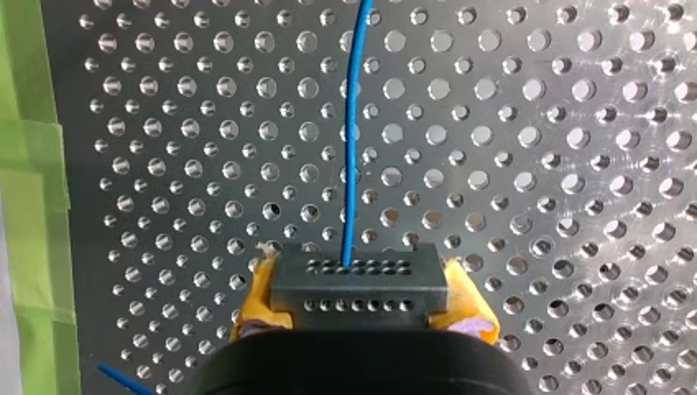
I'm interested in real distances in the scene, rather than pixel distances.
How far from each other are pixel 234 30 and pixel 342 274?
157 millimetres

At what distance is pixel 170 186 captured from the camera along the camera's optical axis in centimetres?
25.5

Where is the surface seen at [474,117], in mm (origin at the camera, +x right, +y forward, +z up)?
(55, 221, 42)

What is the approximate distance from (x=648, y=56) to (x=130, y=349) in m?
0.298

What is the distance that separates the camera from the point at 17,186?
0.271 metres

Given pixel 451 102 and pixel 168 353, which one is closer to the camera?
pixel 451 102

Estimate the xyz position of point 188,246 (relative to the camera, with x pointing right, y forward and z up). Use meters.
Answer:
(-0.086, 0.262, -0.018)

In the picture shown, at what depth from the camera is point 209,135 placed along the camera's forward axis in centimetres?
24.4

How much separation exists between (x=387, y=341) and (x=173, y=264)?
21.1cm

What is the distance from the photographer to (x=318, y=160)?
23.8 centimetres

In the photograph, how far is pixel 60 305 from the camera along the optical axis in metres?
0.286

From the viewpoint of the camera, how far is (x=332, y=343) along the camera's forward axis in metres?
0.081

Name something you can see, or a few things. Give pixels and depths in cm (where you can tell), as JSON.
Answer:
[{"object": "connector", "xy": [359, 285], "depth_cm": 11.3}, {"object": "blue cable", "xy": [354, 130]}]

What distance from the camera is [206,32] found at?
0.232 meters

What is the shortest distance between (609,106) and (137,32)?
217 millimetres

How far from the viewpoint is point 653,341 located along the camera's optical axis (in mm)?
233

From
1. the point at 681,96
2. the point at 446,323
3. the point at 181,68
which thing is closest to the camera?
the point at 446,323

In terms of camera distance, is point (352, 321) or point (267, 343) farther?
point (352, 321)
